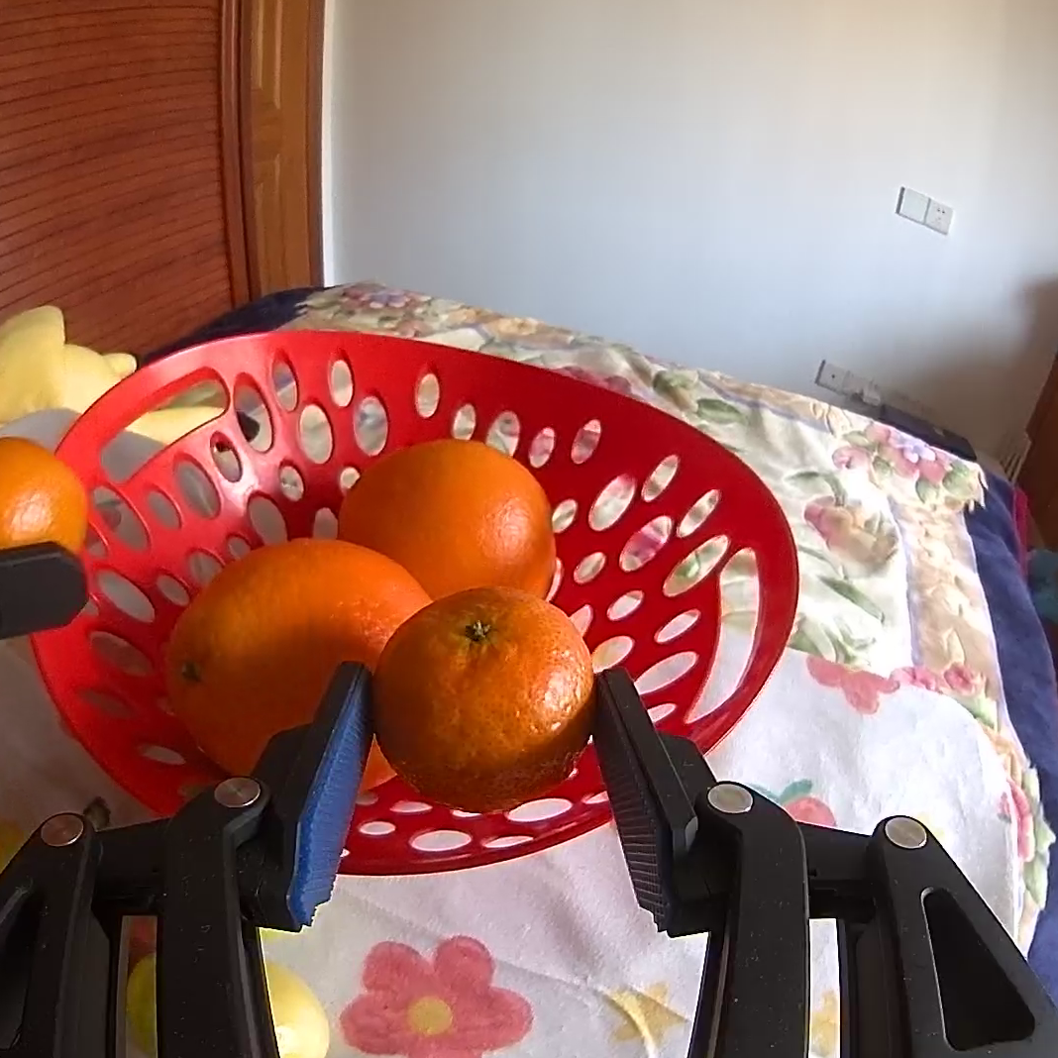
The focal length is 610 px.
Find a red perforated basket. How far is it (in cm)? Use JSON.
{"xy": [659, 518], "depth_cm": 23.0}
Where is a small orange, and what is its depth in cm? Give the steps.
Pixel: (461, 513)
Opposite edges: (338, 521), (550, 516)
Size in pixels = sqrt((550 - 338)^2 + (521 - 516)^2) = 212 px
Real size: about 7.9 cm
Depth = focal length * real size / size in pixels = 610 * 7.9 / 212 = 22.7 cm
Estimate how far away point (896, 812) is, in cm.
19.0
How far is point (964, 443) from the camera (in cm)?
146.7
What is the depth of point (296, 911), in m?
0.063
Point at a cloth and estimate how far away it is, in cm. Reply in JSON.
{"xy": [516, 1001], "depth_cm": 14.4}
